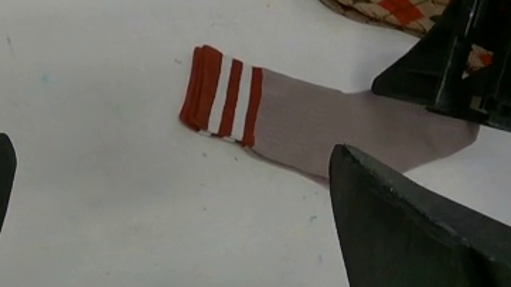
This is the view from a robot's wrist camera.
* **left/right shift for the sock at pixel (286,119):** 8 centimetres right
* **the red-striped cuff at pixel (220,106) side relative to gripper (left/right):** Right
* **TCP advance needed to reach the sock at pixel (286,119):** 19 centimetres
